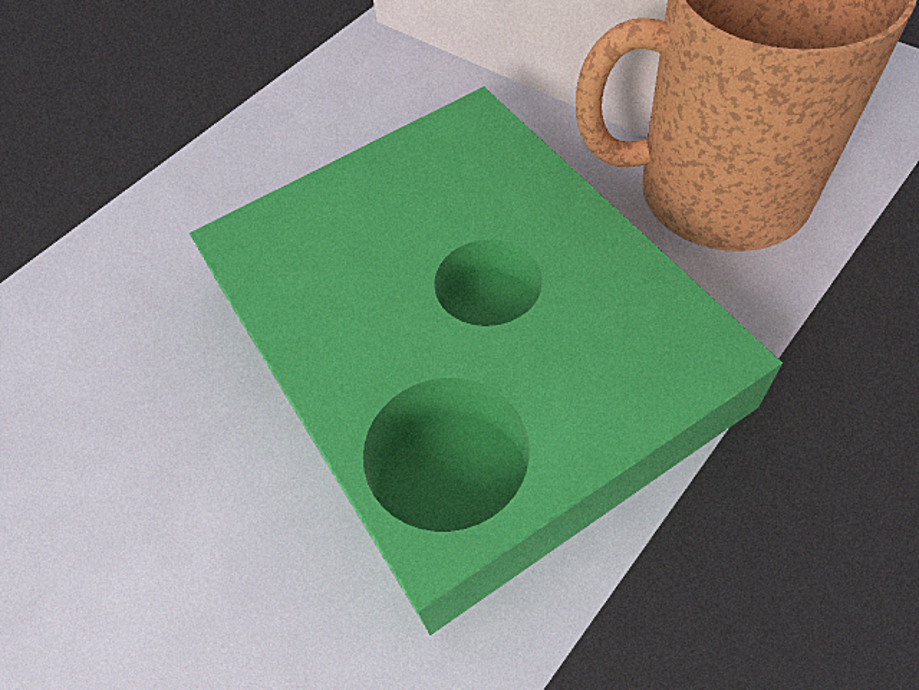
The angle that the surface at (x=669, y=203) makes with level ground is 88°.
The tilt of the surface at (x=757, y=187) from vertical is 1°.
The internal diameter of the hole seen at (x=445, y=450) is 2.0 in.
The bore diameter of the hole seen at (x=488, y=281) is 1.5 in.
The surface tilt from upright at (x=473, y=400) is 0°.
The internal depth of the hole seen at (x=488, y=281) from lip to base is 0.8 in.
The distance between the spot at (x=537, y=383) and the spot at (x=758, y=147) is 4.3 in.
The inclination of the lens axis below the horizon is 57°.
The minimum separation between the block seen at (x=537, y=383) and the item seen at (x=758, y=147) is 0.4 in.
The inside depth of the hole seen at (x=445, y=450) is 1.0 in.
